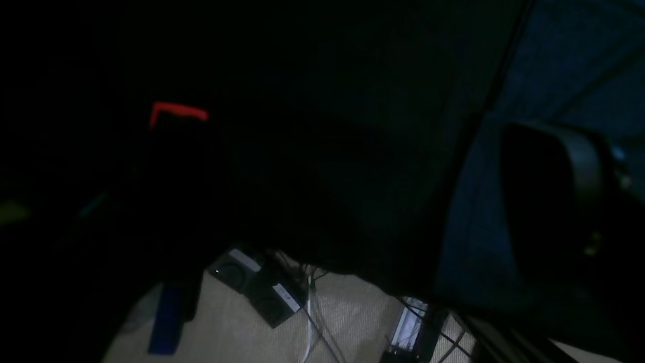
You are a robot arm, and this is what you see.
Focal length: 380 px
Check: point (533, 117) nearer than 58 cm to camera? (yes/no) yes
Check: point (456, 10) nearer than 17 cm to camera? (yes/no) no
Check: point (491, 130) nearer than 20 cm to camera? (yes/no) no
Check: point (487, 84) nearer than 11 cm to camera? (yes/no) no
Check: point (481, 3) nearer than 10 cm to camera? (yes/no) no
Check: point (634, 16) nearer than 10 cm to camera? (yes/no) no
